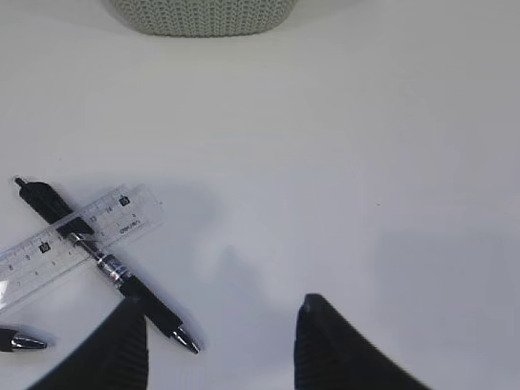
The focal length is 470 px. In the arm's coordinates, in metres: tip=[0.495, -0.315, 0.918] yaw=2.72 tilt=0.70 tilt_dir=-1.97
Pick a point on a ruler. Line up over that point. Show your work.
Ruler: pixel (119, 217)
Going straight down, the gripper lands at: (219, 328)
Gap right in the image ≈ -0.057 m
Gap up in the image ≈ 0.061 m
Image right, in the arm's axes = (cos(yaw), sin(yaw)) = (cos(2.72), sin(2.72)) = (-0.912, 0.409)
Image up, in the arm's axes = (-sin(yaw), cos(yaw)) = (-0.409, -0.912)
Move = gap right · image right + gap up · image up = -0.057 · (-0.912, 0.409) + 0.061 · (-0.409, -0.912) = (0.027, -0.079) m
Goal = tip + move = (0.495, -0.315) + (0.027, -0.079) = (0.522, -0.394) m
Length of the move = √(0.027² + (-0.079)²) = 0.083 m
Lined up to begin with (within 0.02 m)? 0.083 ≥ 0.02, so no
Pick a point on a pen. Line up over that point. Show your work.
Pen: pixel (40, 195)
Going straight down, the gripper lands at: (219, 328)
Gap right in the image ≈ -0.102 m
Gap up in the image ≈ 0.075 m
Image right, in the arm's axes = (cos(yaw), sin(yaw)) = (cos(2.72), sin(2.72)) = (-0.912, 0.409)
Image up, in the arm's axes = (-sin(yaw), cos(yaw)) = (-0.409, -0.912)
Move = gap right · image right + gap up · image up = -0.102 · (-0.912, 0.409) + 0.075 · (-0.409, -0.912) = (0.062, -0.110) m
Goal = tip + move = (0.495, -0.315) + (0.062, -0.110) = (0.557, -0.425) m
Length of the move = √(0.062² + (-0.110)²) = 0.126 m
Lined up to begin with (within 0.02 m)? 0.126 ≥ 0.02, so no
